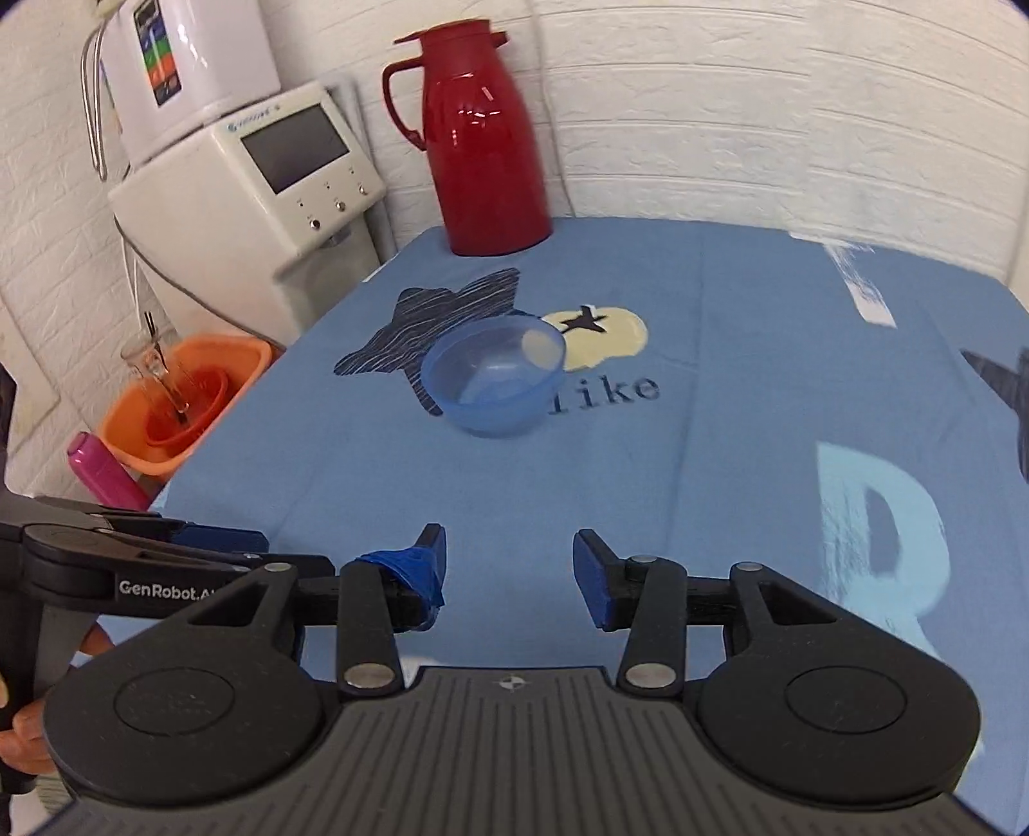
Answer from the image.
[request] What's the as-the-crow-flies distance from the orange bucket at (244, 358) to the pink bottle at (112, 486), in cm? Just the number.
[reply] 30.2
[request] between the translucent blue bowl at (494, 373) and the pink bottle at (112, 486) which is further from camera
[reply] pink bottle
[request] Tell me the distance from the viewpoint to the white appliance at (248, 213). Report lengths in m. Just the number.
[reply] 0.496
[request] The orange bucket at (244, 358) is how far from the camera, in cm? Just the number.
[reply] 68.8
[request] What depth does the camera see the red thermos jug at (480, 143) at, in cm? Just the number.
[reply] 48.4
